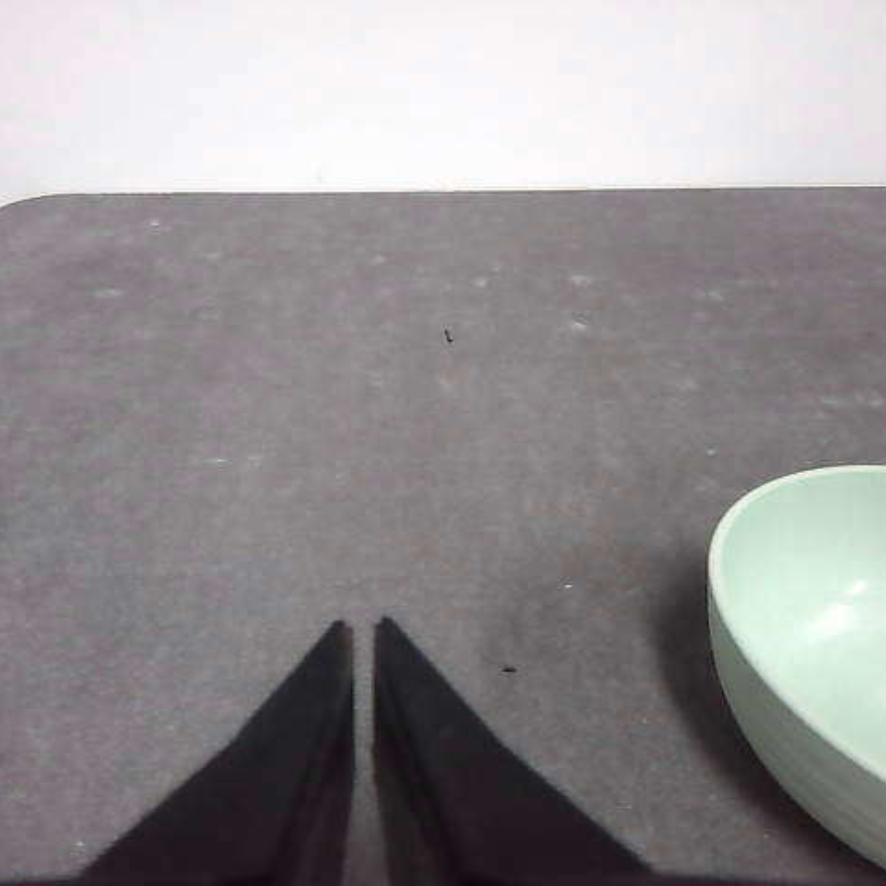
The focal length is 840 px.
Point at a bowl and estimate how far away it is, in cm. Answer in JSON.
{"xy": [840, 646], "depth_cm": 26.9}
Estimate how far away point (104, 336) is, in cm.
48.5
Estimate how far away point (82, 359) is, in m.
0.46
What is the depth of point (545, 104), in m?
0.68
